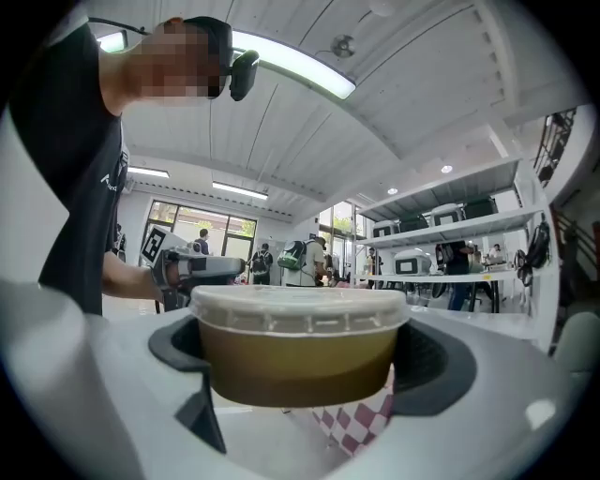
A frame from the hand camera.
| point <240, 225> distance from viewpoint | 4.57 meters |
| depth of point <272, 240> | 4.81 meters |
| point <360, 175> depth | 2.53 meters |
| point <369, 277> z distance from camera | 1.52 meters |
